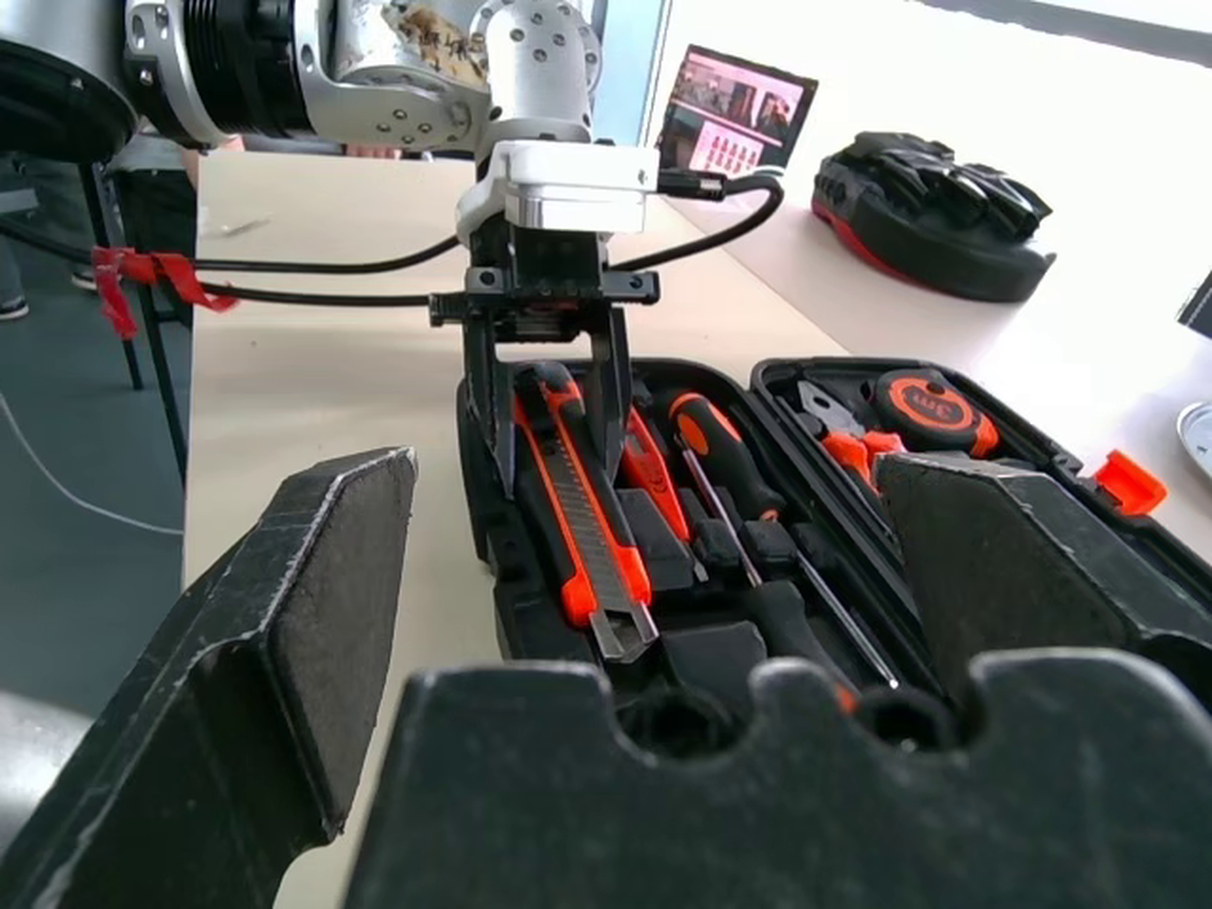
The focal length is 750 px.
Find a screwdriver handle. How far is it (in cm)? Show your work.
Position in the image: (705, 427)
Opposite edges: (707, 471), (745, 445)
Size in the image = √((745 − 707)² + (471 − 445)²) = 46 px
Real size ≈ 1.9 cm
Depth = focal length × real size ÷ size in the image = 750 × 1.9 ÷ 46 = 31.0 cm
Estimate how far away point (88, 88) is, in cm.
25.5
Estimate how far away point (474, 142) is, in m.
0.30
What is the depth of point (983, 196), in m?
0.57
